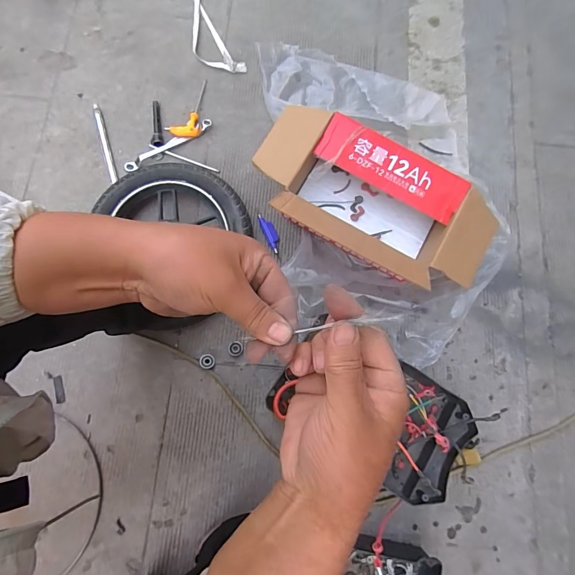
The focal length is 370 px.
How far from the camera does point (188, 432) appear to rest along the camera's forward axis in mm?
739

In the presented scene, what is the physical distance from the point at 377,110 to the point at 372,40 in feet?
0.816

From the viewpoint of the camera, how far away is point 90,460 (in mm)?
723

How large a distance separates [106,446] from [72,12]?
1.135 meters

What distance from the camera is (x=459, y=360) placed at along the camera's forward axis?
31.43 inches

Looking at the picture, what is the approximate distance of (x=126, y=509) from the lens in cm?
70.0

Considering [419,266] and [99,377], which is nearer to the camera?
[419,266]

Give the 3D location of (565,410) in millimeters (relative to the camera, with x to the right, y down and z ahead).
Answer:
(593, 262, 781)

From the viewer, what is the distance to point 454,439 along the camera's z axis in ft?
2.293

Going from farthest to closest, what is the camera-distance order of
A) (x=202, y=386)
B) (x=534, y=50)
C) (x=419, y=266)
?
(x=534, y=50), (x=202, y=386), (x=419, y=266)

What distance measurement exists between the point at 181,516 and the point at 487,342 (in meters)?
0.731

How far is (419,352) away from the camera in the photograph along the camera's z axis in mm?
796

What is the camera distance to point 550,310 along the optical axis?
0.834 metres

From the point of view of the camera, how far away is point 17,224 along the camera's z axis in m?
0.230

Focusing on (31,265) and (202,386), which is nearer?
(31,265)

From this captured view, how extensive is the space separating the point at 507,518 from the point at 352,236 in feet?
2.093

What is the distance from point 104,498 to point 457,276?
81.6 centimetres

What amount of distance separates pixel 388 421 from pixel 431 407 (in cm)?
61.0

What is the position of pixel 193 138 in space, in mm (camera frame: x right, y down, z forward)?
(-233, -368, 904)

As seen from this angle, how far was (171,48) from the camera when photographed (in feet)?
3.238

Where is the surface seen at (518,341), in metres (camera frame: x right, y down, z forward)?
(0.515, 0.121, 0.817)

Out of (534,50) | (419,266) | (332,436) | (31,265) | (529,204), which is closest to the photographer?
(332,436)
